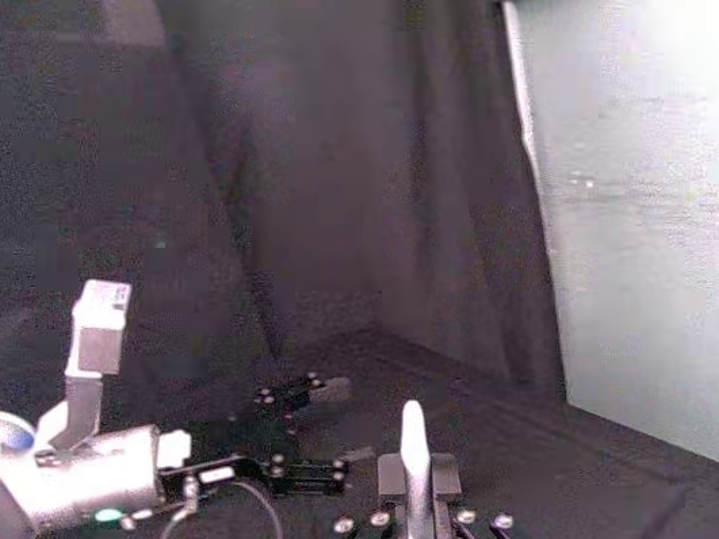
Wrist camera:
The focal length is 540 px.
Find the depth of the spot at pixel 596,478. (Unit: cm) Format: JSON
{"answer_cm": 43.9}
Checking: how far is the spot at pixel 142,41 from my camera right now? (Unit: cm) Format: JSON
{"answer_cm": 70.5}
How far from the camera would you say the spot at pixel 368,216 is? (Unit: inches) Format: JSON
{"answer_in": 34.3}
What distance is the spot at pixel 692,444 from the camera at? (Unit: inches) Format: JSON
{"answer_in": 30.3}
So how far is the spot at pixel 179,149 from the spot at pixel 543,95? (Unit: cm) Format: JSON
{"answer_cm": 55.1}
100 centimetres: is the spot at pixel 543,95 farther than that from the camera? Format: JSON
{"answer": false}
